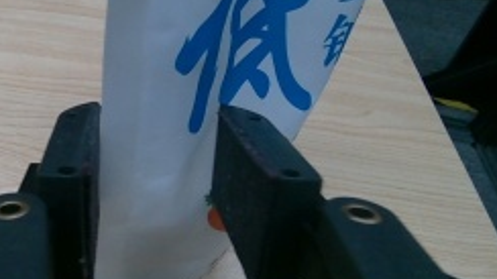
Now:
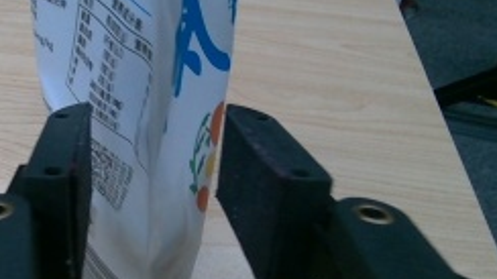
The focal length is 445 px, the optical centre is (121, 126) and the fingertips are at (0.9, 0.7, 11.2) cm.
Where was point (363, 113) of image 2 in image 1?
[370, 118]
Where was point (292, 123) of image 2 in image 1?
[307, 128]
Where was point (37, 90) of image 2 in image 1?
[48, 92]
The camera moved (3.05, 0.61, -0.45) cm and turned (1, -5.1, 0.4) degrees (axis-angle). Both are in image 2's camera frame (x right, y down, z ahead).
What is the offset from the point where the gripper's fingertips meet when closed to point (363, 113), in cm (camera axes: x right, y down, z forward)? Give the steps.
Same point in image 1: (370, 118)
Lens distortion: small
Corrected for the turn = (370, 118) rotated by (-1, 5.1, -0.4) degrees = (425, 124)
Shift in x = 425 - 363 = 62 px
Pixels from centre = 425 - 121 = 304 px
Depth = (focal length * move right - pixels from centre * move ahead) / shift = (445 * 3.05 - 304 * (-0.45)) / 62 = (1357.25 - (-136.8)) / 62 = 1494.05 / 62 = 24.1 cm
Right of the camera = (x - centre x) * depth / focal length = (363 - 121) * 24.1 / 445 = 13.1 cm
Down from the camera = (y - centre y) * depth / focal length = (113 - 126) * 24.1 / 445 = -0.7 cm
From the fingertips = (right, down, depth) - fingertips = (13.1, -0.7, 24.1) - (0.9, 0.7, 11.2) = (12.2, -1.4, 12.9) cm
Would the fingertips close on that exact spot? no
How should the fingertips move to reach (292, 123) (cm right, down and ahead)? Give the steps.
Same point in image 1: (307, 128)
Lens distortion: small
Corrected for the turn = (307, 128) rotated by (-1, 5.1, -0.4) degrees = (356, 135)
Shift in x = 356 - 292 = 64 px
Pixels from centre = 356 - 121 = 235 px
Depth = (focal length * move right - pixels from centre * move ahead) / shift = (445 * 3.05 - 235 * (-0.45)) / 64 = (1357.25 - (-105.75)) / 64 = 1463 / 64 = 22.9 cm
Right of the camera = (x - centre x) * depth / focal length = (292 - 121) * 22.9 / 445 = 8.8 cm
Down from the camera = (y - centre y) * depth / focal length = (123 - 126) * 22.9 / 445 = -0.2 cm
From the fingertips = (right, down, depth) - fingertips = (8.8, -0.2, 22.9) - (0.9, 0.7, 11.2) = (7.9, -0.9, 11.7) cm
Would the fingertips close on that exact spot? no
